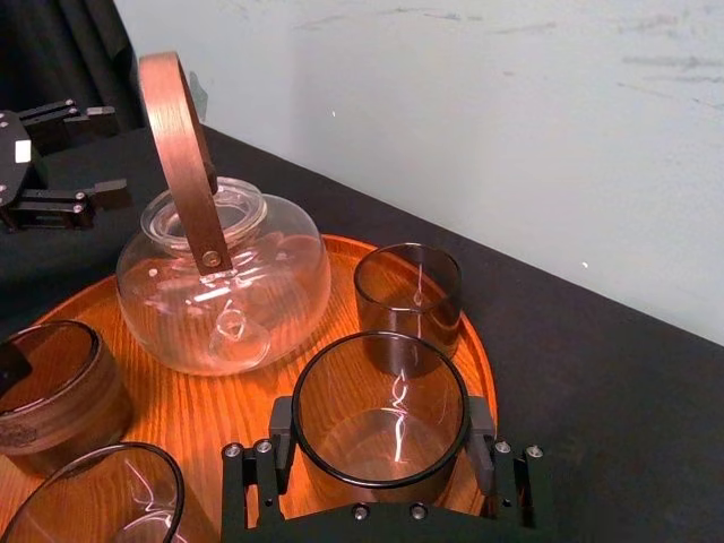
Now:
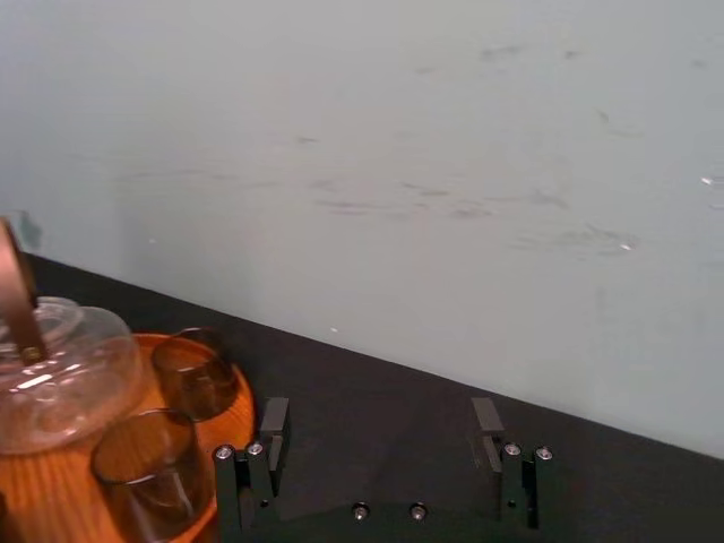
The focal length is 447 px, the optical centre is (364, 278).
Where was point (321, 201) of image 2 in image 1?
[635, 58]
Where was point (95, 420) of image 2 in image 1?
[278, 349]
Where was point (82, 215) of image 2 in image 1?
[253, 79]
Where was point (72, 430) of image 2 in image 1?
[254, 361]
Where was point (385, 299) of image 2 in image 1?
[708, 235]
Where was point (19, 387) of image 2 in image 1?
[196, 299]
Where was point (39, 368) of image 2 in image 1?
[218, 277]
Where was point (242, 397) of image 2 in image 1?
[466, 350]
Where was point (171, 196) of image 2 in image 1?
[368, 51]
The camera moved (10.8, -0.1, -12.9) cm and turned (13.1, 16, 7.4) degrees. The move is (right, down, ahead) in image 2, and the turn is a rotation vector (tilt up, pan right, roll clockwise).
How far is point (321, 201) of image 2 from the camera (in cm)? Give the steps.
In image 1: (635, 58)
Lens distortion: small
With the camera's turn undone = (635, 58) rotated by (-13.1, -16, -7.4) degrees = (454, 170)
Parallax in x = 454 - 321 = 133 px
Pixels from centre = 454 - 364 = 90 px
Depth = (focal length * move right - pixels from centre * move ahead) / parallax = (447 * 10.8 - 90 * (-12.9)) / 133 = (4827.6 - (-1161)) / 133 = 5988.6 / 133 = 45.0 cm
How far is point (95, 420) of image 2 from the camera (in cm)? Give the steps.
In image 1: (278, 349)
Lens distortion: small
With the camera's turn undone = (278, 349) rotated by (-13.1, -16, -7.4) degrees = (145, 495)
Parallax in y = 495 - 420 = 75 px
Pixels from centre = 495 - 278 = 217 px
Depth = (focal length * move down - pixels from centre * move ahead) / parallax = (447 * (-0.1) - 217 * (-12.9)) / 75 = (-44.7 - (-2799.3)) / 75 = 2754.6 / 75 = 36.7 cm
